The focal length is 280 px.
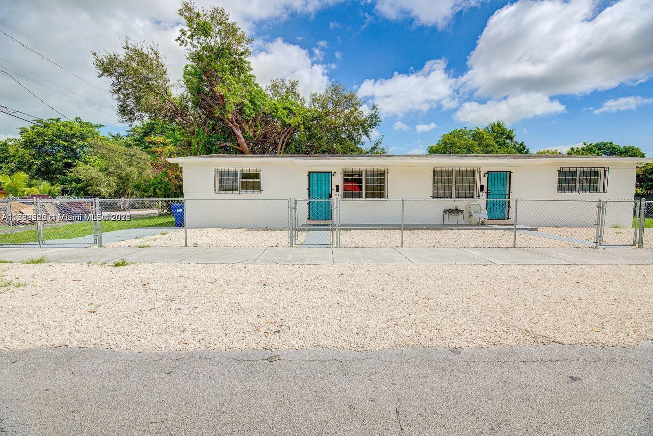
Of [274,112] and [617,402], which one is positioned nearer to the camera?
[617,402]

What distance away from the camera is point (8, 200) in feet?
27.7

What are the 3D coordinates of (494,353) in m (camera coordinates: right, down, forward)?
(1.57, 1.27, 2.65)

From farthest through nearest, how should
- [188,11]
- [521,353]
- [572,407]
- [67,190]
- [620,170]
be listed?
1. [67,190]
2. [188,11]
3. [620,170]
4. [521,353]
5. [572,407]

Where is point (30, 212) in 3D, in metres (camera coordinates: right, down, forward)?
(-14.48, -0.29, 13.80)

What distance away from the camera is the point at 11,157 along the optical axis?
90.4ft

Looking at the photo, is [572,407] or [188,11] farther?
[188,11]

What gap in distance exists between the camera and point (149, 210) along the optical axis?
2394 cm

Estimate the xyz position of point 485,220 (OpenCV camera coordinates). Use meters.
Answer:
(6.49, 0.09, 11.55)

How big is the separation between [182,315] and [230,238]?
6049mm

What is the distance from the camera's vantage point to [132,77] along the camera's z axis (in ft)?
57.5

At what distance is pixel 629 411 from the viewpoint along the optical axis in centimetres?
190

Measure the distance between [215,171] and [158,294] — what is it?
846 cm

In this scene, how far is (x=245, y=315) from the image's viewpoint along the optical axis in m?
3.47

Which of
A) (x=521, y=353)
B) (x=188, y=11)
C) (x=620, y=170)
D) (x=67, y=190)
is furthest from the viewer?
(x=67, y=190)

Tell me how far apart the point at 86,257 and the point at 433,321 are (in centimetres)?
757

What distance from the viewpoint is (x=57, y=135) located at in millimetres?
28016

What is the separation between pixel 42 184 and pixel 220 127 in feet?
44.0

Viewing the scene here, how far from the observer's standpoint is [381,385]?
219 centimetres

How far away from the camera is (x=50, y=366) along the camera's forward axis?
2.45 metres

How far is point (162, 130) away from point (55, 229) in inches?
847

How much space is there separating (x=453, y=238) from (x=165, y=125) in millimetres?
22593

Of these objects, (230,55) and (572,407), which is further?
(230,55)
